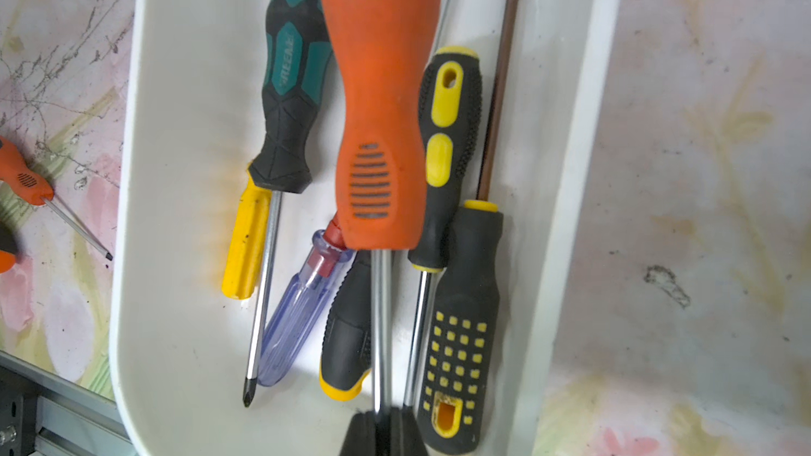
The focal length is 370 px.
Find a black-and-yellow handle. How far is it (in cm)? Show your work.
Location: (461, 334)
Edge pixels: (430, 322), (495, 331)
Span in pixels = √((495 − 430)² + (331 − 322)²) = 66 px
Real span ≈ 2.5 cm
Distance from the camera = focal length × real span / span in pixels = 370 × 2.5 / 66 = 14.0 cm
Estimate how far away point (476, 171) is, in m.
0.156
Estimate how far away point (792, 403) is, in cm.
12.9
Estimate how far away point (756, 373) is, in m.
0.132
